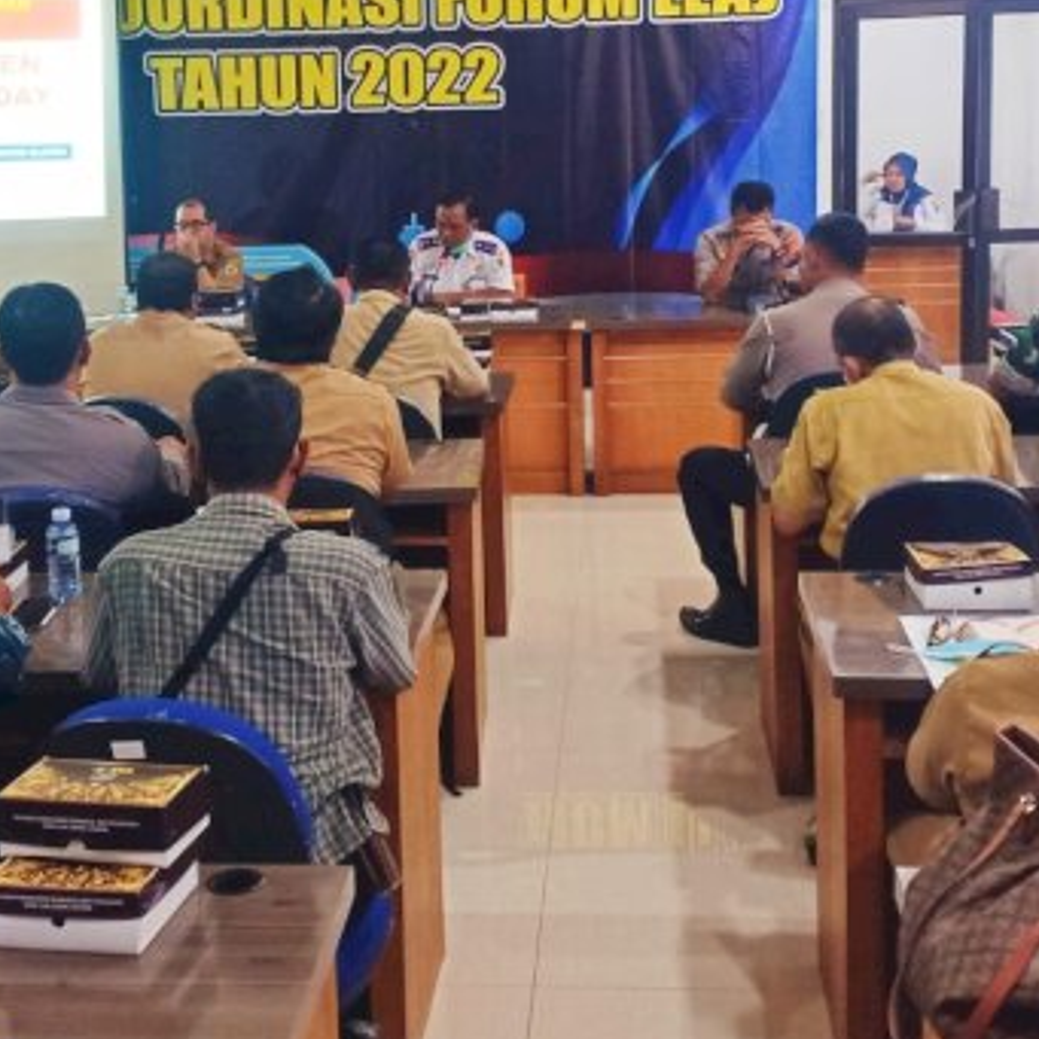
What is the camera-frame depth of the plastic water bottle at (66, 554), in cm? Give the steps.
Edges: (59, 505), (65, 604)
Physical size across the view ≈ 18.4 cm
Apparent size = √((65 - 59)² + (604 - 505)²) = 99 px
Focal length ≈ 1770 px
Distance from the camera = focal length · physical size / apparent size = 1770 · 18.4 / 99 = 329.0 cm
